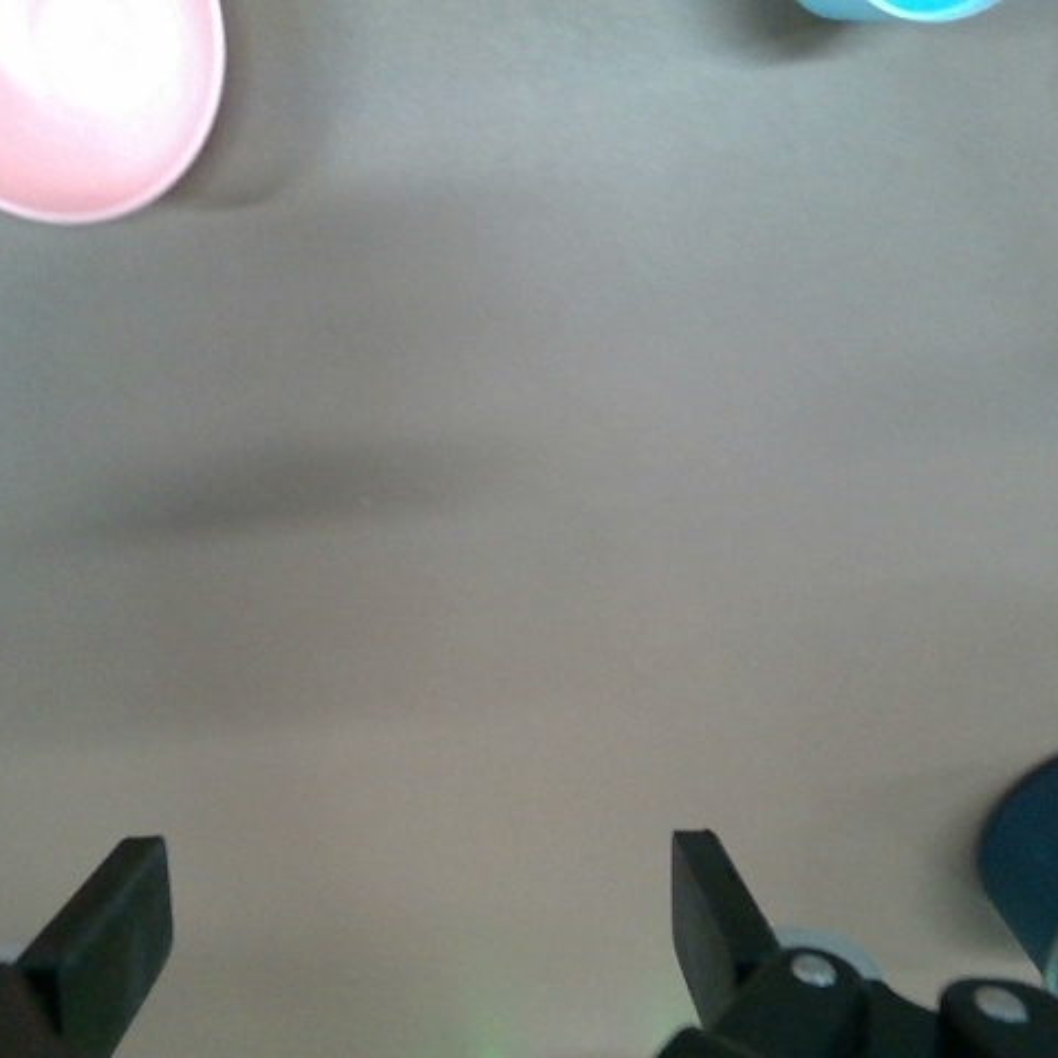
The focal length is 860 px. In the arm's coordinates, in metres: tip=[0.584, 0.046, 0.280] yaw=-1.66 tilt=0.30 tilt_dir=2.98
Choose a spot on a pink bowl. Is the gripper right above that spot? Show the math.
Pink bowl: at (67, 111)
Where the gripper would land: (465, 423)
Gap right in the picture ≈ -0.162 m
Gap up in the picture ≈ 0.141 m
Picture right, in the arm's axes = (cos(yaw), sin(yaw)) = (cos(-1.66), sin(-1.66)) = (-0.089, -0.996)
Picture up, in the arm's axes = (-sin(yaw), cos(yaw)) = (0.996, -0.089)
Move = gap right × picture right + gap up × picture up = -0.162 × (-0.089, -0.996) + 0.141 × (0.996, -0.089) = (0.155, 0.149) m
Goal = tip + move = (0.584, 0.046) + (0.155, 0.149) = (0.739, 0.195) m
Length of the move = √(0.155² + 0.149²) = 0.215 m
Lined up (within 0.02 m)? 0.215 ≥ 0.02, so no
